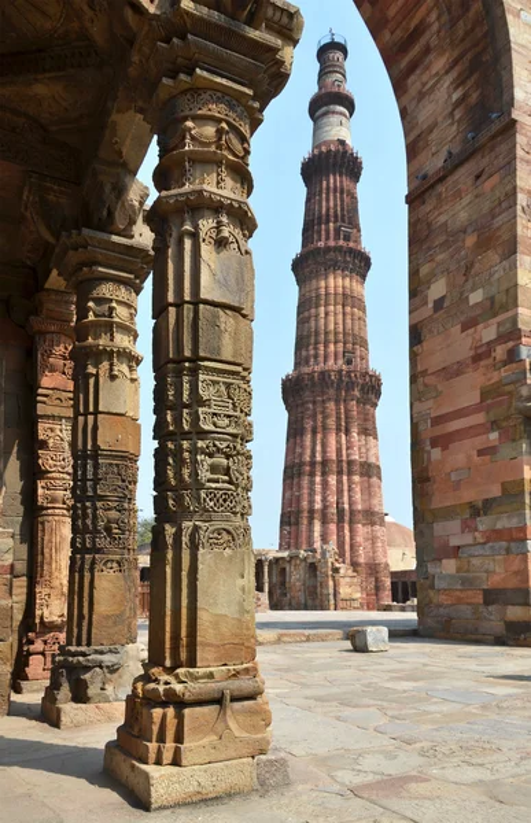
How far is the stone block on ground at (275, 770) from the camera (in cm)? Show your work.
Endpoints: (274, 751), (274, 792)
Physical size ≈ 17.0 cm
Size in the image = 792 − 751 = 41 px
Focal length ≈ 720 px
Distance = focal length × physical size / size in the image = 720 × 17.0 / 41 = 298.5 cm
